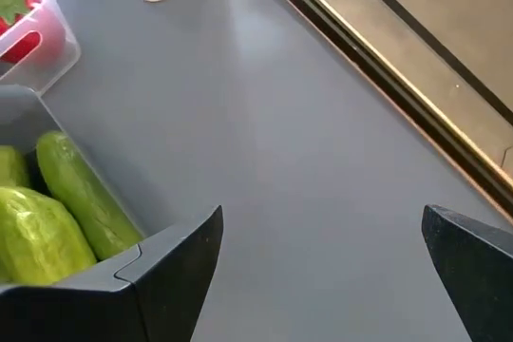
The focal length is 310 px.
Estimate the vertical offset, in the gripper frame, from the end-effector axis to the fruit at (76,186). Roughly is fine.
Down: 2 in
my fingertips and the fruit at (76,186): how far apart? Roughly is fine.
Around 10 in
